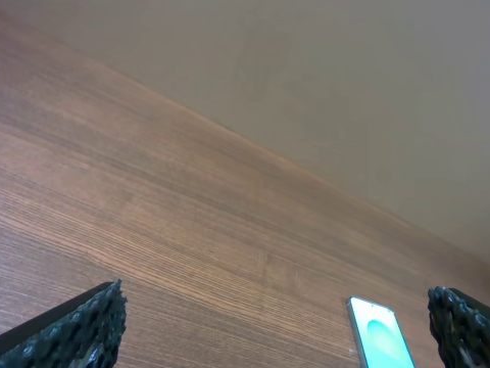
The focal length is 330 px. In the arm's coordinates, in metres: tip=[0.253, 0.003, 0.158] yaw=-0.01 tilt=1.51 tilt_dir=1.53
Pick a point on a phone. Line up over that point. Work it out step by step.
Phone: pixel (382, 348)
Going straight down, the gripper lands: below the image
Error right in the image ~ 0.217 m
Error up in the image ~ 0.155 m
Image right, in the arm's axes = (cos(yaw), sin(yaw)) = (cos(-0.01), sin(-0.01)) = (1.000, -0.010)
Image up, in the arm's axes = (-sin(yaw), cos(yaw)) = (0.010, 1.000)
Move = error right * image right + error up * image up = 0.217 * (1.000, -0.010) + 0.155 * (0.010, 1.000) = (0.219, 0.153) m
New position = tip + move = (0.253, 0.003) + (0.219, 0.153) = (0.472, 0.156) m
Distance to move = sqrt(0.219**2 + 0.153**2) = 0.267 m
Lined up already (within 0.02 m)? 0.267 >= 0.02, so no
